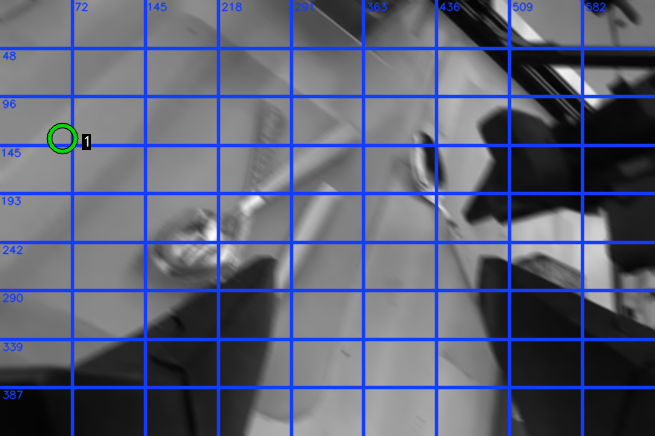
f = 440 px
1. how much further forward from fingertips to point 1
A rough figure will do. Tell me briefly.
About 15 cm, forward only.
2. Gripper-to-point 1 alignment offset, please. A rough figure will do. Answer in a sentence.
The move is 17 cm to the left and 0 cm up.
